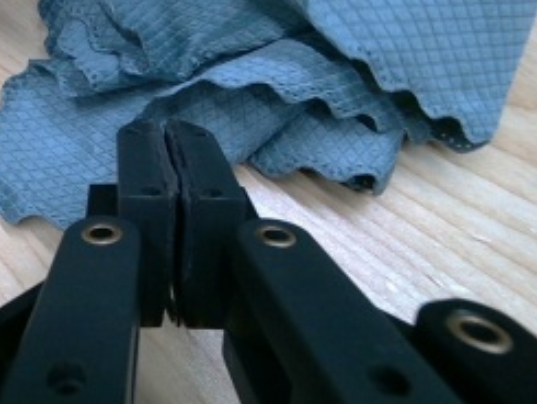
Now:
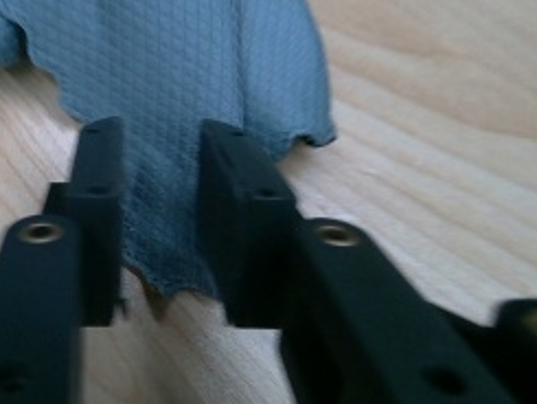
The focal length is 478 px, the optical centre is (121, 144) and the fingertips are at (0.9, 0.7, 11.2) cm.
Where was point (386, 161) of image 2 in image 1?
[497, 226]
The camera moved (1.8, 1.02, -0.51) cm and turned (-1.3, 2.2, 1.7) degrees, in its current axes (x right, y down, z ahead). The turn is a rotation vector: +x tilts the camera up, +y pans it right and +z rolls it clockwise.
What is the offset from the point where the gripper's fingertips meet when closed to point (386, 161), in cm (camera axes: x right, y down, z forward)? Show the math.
Same point in image 1: (497, 226)
Lens distortion: small
Corrected for the turn = (497, 226) rotated by (1.3, -2.2, -1.7) degrees = (469, 202)
Parallax in x = 469 - 386 = 83 px
Pixels from centre = 469 - 121 = 348 px
Depth = (focal length · move right - pixels from centre · move ahead) / parallax = (478 · 1.8 - 348 · (-0.51)) / 83 = (860.4 - (-177.48)) / 83 = 1037.88 / 83 = 12.5 cm
Right of the camera = (x - centre x) · depth / focal length = (386 - 121) · 12.5 / 478 = 6.9 cm
Down from the camera = (y - centre y) · depth / focal length = (161 - 144) · 12.5 / 478 = 0.4 cm
Offset = (right, down, depth) - fingertips = (6.9, 0.4, 12.5) - (0.9, 0.7, 11.2) = (6.0, -0.3, 1.3) cm
Between the fingers? no
